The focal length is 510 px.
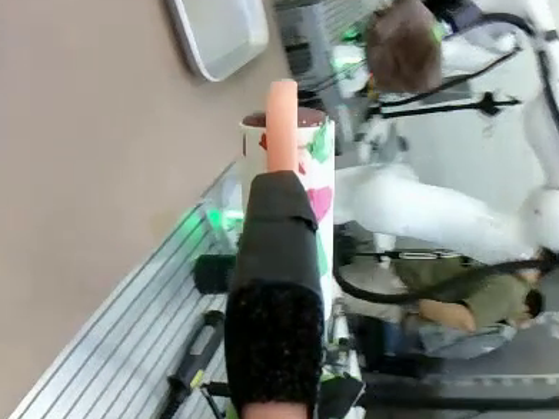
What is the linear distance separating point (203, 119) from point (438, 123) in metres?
3.375

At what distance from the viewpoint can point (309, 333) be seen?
0.099 m

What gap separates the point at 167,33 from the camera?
700 mm

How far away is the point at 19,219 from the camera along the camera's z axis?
0.443 meters

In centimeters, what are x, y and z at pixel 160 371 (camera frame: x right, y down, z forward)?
(-20.9, 27.7, 85.0)

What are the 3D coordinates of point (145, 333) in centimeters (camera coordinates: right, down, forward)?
(-22.7, 20.5, 82.6)

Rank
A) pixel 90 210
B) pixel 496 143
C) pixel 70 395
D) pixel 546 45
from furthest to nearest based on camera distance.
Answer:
pixel 496 143
pixel 546 45
pixel 70 395
pixel 90 210

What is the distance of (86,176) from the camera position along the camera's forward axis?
0.534 m

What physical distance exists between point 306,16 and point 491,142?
7.635 ft

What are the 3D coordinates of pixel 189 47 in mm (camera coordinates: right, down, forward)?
(-130, -237, 720)

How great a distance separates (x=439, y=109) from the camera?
2545 millimetres

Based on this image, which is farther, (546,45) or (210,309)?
(210,309)

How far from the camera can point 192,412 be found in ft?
2.986

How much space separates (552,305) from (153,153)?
13.221ft

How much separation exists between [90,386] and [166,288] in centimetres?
25.4

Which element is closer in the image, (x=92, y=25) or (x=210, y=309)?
(x=92, y=25)

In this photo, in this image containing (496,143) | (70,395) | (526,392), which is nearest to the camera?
(70,395)

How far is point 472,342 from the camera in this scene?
318.5 cm

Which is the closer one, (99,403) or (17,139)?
(17,139)

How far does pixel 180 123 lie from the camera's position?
0.716 m

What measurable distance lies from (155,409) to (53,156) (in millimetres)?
510

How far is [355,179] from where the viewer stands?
1.011 metres

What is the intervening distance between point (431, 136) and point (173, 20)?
11.378 ft
